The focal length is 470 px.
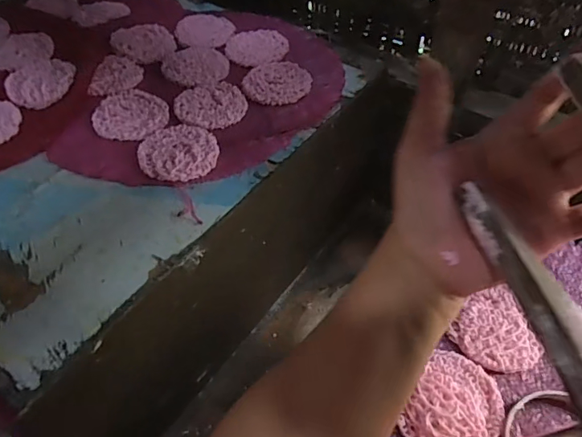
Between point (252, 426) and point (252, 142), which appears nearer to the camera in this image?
point (252, 426)

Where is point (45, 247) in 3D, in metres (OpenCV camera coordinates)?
(-0.209, 0.025, 0.403)

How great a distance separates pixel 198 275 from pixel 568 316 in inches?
11.66

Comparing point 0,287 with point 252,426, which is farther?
point 0,287

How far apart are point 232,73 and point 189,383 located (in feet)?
1.199

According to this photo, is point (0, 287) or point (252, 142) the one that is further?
point (252, 142)

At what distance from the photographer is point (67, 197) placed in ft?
1.439

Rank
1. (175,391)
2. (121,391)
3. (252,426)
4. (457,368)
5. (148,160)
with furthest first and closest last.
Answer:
(175,391) → (148,160) → (121,391) → (457,368) → (252,426)

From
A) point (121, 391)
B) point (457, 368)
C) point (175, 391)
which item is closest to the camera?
point (457, 368)

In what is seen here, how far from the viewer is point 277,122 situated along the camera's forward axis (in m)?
0.515

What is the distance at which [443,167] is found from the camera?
0.250 metres

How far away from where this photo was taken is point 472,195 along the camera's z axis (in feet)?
0.784

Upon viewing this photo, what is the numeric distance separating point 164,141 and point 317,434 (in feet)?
1.133

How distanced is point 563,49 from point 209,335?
60.5 cm

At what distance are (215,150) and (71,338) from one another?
222 mm

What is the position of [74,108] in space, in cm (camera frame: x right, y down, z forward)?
(-23.9, -12.1, 52.0)

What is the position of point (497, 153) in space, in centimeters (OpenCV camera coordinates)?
(11.0, -3.5, 25.2)

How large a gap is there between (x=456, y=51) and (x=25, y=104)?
1.689 ft

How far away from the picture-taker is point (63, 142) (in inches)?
19.18

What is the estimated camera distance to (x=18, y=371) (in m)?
0.327

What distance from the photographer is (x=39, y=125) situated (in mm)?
504

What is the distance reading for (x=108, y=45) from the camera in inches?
22.98

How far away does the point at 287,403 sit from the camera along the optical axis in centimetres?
23.2
